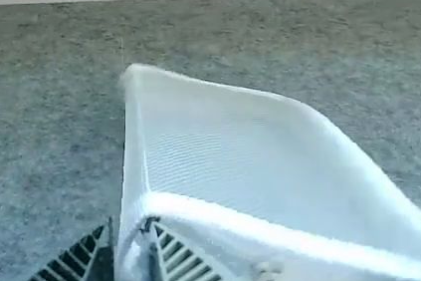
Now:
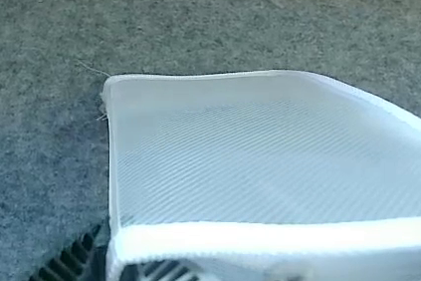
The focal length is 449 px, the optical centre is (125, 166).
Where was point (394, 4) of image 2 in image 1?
[334, 55]
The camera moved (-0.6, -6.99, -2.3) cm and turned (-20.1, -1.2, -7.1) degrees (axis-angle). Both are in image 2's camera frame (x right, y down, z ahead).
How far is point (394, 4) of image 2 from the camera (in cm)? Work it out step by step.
Match in image 1: (334, 55)
Lens distortion: small
Corrected for the turn = (334, 55) rotated by (20.1, 1.2, 7.1) degrees = (405, -104)
Parallax in y = -104 - 4 = -108 px
Pixels from centre = -104 - 166 = -270 px
Depth = (focal length × move down - pixels from centre × move ahead) / parallax = (449 × (-6.99) - (-270) × (-2.3)) / (-108) = (-3138.51 - 621) / (-108) = -3759.51 / (-108) = 34.8 cm
